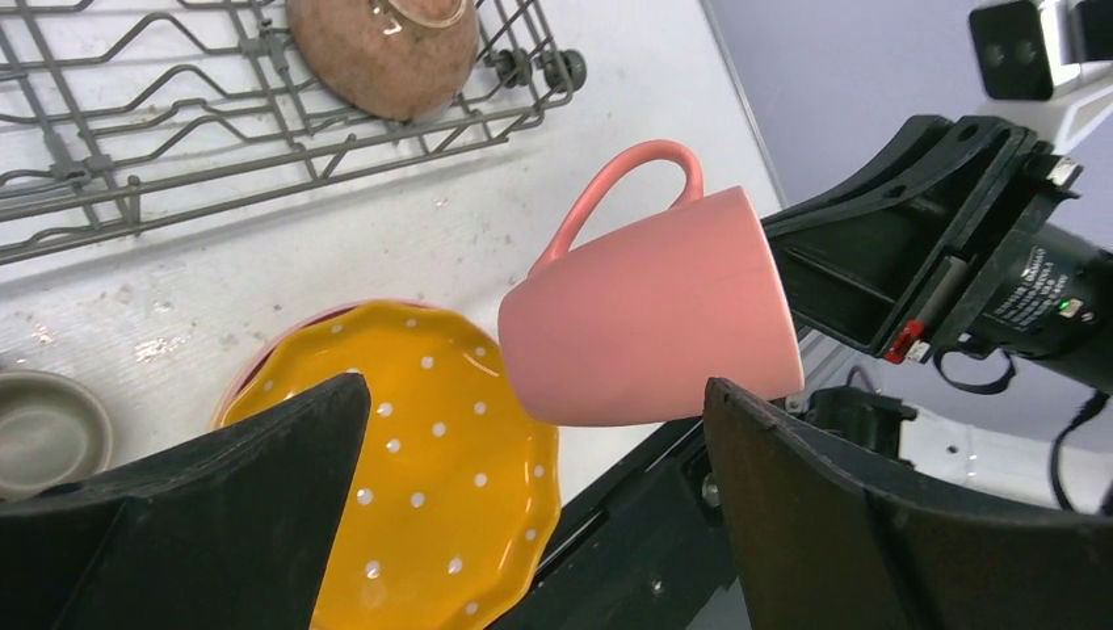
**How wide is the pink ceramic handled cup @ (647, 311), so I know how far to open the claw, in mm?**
101 mm

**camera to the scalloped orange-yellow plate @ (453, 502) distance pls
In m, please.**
0.338 m

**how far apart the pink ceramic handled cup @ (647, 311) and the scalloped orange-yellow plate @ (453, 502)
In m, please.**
0.204 m

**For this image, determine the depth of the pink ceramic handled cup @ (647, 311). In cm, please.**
19.2 cm

